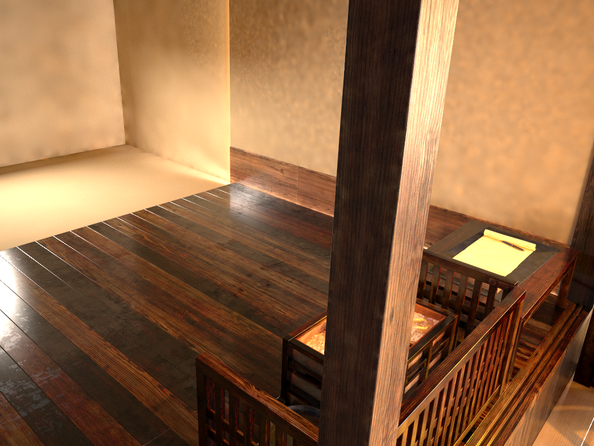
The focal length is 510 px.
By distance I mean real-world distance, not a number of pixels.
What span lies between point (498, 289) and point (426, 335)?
1.56 feet

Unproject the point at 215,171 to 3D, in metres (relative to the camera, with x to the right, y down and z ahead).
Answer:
(-0.77, -0.34, 4.87)

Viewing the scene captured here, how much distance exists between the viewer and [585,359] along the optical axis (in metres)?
2.86

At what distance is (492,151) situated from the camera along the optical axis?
119 inches

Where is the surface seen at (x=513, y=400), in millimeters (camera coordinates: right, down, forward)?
(911, 810, 2167)

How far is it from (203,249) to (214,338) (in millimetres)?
972

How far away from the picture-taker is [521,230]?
3.02m

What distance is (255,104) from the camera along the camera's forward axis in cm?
421

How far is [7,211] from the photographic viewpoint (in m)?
3.89

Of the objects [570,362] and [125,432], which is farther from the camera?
[570,362]

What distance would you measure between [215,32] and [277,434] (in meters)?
3.72

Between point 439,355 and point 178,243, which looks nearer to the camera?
point 439,355

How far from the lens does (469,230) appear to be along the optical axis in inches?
116

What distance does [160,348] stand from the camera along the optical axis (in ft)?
7.80

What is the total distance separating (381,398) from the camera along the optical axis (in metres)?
0.88

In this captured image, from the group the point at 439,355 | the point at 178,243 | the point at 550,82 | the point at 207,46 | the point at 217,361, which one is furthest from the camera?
the point at 207,46

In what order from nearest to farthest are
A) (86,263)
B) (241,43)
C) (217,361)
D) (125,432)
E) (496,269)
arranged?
(217,361) < (125,432) < (496,269) < (86,263) < (241,43)

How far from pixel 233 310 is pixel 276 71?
2.05 meters

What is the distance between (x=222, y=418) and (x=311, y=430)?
15.1 inches

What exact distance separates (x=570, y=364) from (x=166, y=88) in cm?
408

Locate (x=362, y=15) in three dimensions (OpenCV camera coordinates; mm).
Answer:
(88, -258, 688)

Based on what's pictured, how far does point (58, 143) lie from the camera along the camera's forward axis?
5.16 meters

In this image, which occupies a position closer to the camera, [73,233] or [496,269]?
[496,269]
